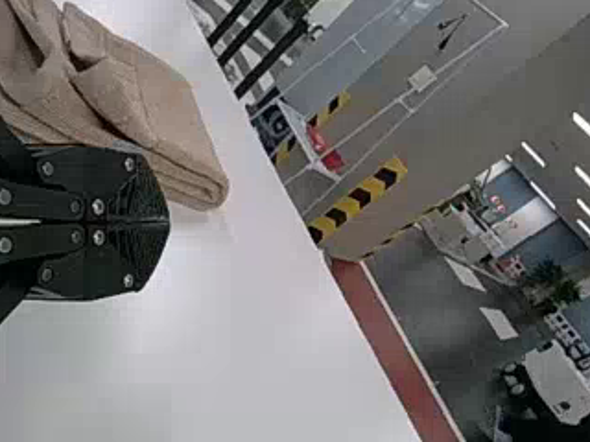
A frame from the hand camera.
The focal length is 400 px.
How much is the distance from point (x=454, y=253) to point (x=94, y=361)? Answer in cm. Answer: I'd say 795.2 cm.
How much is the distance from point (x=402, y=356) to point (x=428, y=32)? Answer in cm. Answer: I'd say 206.7 cm.
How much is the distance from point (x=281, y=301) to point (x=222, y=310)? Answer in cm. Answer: I'd say 8.7 cm.
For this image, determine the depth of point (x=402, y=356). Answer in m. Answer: 2.720 m, roughly.
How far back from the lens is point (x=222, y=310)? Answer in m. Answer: Close to 0.343 m.
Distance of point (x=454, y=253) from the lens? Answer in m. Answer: That's 7.521 m.
